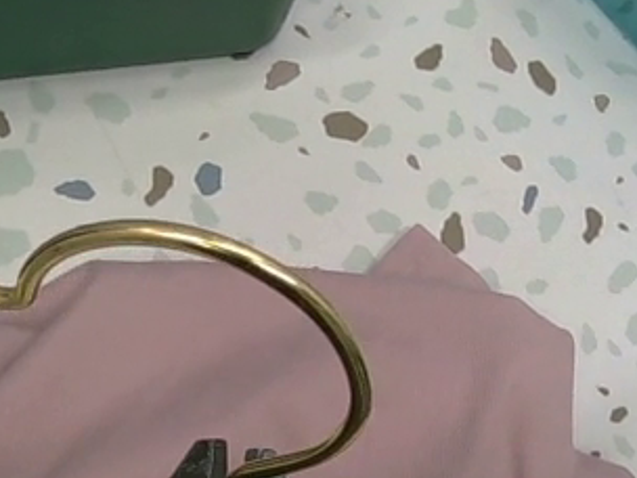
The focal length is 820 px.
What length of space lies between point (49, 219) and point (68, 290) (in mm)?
39

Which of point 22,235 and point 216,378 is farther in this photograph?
point 22,235

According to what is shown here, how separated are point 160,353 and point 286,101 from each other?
14.2 cm

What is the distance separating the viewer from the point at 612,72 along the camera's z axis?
17.45 inches

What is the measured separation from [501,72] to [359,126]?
8.6cm

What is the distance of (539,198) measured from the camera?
401 millimetres

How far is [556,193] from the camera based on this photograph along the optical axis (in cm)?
40.5

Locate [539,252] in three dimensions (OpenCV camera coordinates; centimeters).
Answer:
(10.3, 0.7, 39.0)

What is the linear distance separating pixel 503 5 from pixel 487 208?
0.12 metres

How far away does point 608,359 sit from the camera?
377 millimetres

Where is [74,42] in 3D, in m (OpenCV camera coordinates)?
(-0.099, -0.079, 0.337)

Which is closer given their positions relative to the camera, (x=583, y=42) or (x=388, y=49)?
(x=388, y=49)

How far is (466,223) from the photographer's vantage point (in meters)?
0.39

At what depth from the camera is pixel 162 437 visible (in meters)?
0.28

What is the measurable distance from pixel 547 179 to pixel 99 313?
0.742 ft

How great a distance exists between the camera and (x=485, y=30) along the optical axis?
432mm

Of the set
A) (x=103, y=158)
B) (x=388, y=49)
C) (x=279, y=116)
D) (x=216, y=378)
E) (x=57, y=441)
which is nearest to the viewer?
(x=57, y=441)

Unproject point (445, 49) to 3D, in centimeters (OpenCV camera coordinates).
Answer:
(6.2, -9.3, 42.0)

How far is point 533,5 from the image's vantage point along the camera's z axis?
1.464ft

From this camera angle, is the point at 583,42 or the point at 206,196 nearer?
the point at 206,196

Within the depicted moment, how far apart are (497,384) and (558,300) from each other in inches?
2.94

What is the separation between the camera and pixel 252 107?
0.38m

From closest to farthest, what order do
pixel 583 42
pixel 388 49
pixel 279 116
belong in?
1. pixel 279 116
2. pixel 388 49
3. pixel 583 42
